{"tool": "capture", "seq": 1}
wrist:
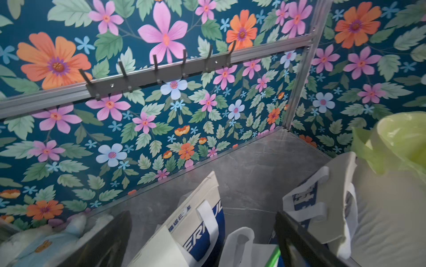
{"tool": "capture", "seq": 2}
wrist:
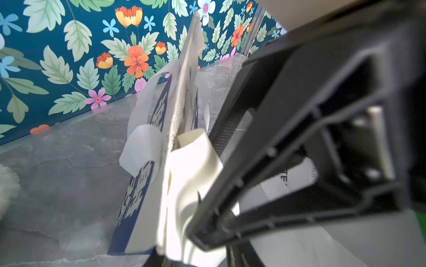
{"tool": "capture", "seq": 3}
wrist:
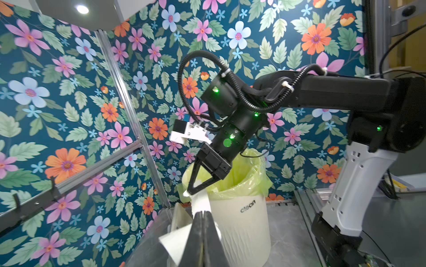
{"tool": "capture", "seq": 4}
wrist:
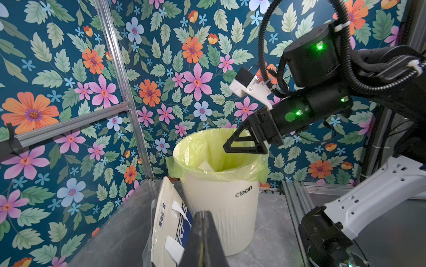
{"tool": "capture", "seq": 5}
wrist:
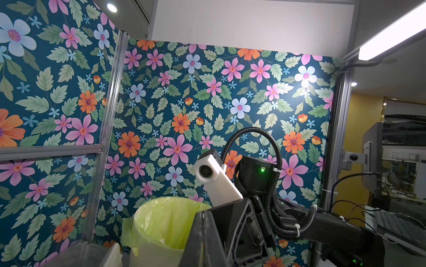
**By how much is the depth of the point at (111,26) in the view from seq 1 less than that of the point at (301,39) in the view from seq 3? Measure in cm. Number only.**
20.5

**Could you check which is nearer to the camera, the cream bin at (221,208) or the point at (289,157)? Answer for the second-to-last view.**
cream bin at (221,208)

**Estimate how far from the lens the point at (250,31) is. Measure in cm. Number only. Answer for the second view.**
70.0

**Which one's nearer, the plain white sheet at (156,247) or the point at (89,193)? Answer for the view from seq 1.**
plain white sheet at (156,247)

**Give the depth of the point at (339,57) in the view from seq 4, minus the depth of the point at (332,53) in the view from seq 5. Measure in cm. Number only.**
-47.9

